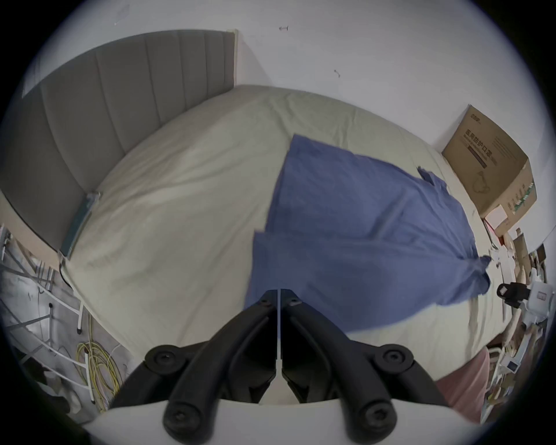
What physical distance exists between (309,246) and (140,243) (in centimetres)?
24.2

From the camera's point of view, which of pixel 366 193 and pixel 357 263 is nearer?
pixel 357 263

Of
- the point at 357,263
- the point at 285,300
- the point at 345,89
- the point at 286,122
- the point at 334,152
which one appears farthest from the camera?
the point at 345,89

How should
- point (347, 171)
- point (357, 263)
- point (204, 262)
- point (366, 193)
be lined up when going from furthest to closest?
point (347, 171), point (366, 193), point (357, 263), point (204, 262)

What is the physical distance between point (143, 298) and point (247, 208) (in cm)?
19.3

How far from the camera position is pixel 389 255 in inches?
8.83

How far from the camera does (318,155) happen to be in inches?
13.42

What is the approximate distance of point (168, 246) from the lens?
7.45 inches

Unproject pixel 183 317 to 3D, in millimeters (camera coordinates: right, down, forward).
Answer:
(-106, 106, 145)

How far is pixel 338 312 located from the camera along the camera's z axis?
0.170 m

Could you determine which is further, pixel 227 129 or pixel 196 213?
pixel 227 129

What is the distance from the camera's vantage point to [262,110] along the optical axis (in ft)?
1.551

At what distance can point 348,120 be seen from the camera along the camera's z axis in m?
0.534

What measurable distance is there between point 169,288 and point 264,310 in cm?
15.0

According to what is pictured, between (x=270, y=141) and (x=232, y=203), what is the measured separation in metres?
0.199

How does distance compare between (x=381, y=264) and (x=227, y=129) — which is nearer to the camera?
(x=381, y=264)

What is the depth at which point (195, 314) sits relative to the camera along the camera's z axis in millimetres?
150

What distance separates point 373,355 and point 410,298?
0.741 feet

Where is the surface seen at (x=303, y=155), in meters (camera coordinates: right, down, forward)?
(0.055, -0.147, 0.334)

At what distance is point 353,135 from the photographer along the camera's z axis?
0.449 m

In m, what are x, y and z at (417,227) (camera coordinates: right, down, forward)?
(0.295, 0.009, 0.268)

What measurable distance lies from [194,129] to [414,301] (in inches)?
24.16

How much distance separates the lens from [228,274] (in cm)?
18.2
